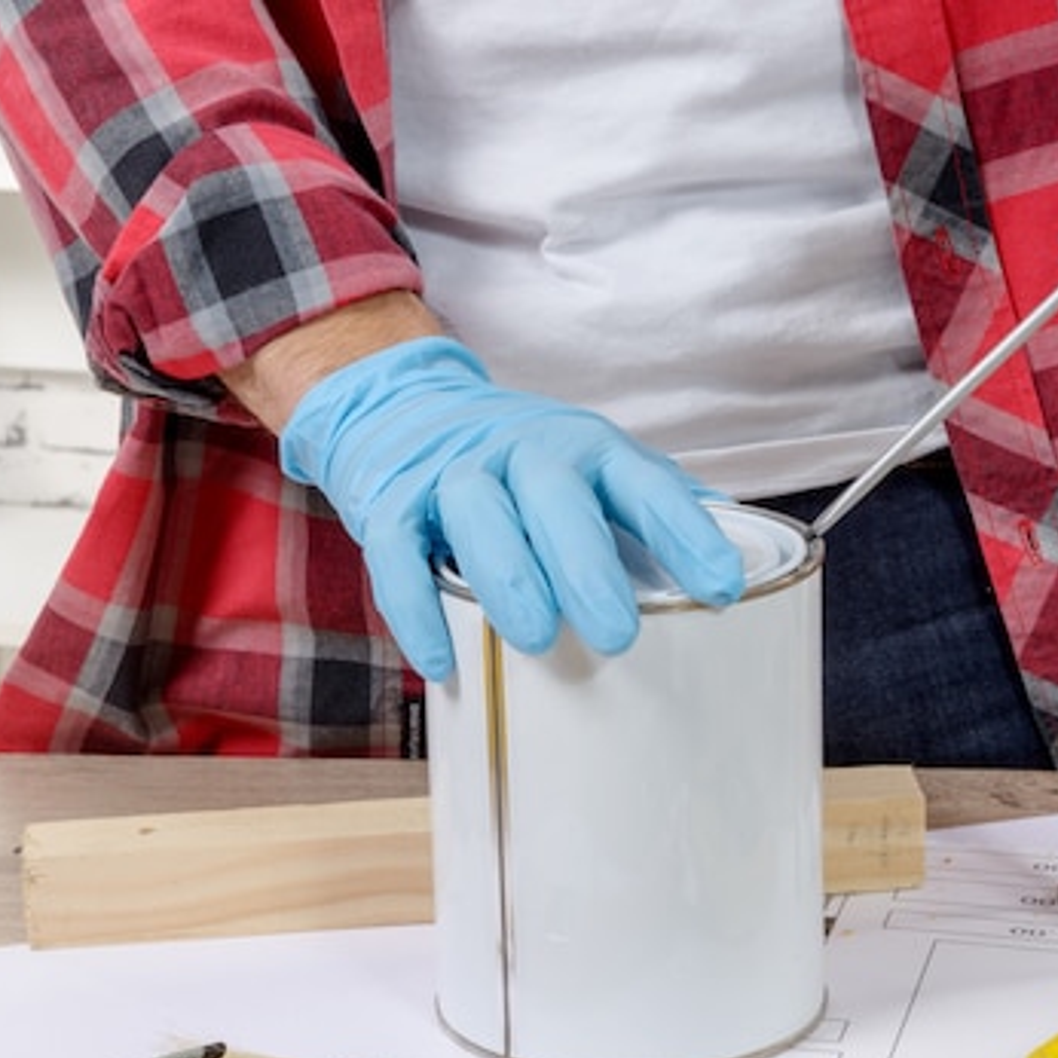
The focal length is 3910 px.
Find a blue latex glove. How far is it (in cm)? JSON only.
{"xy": [499, 503], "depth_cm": 110.7}
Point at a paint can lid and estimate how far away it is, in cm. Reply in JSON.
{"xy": [744, 530], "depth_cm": 112.3}
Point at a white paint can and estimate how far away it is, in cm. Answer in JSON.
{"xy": [637, 830], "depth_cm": 107.6}
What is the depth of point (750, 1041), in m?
1.12
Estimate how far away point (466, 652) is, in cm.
108.4
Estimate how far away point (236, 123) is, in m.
1.31
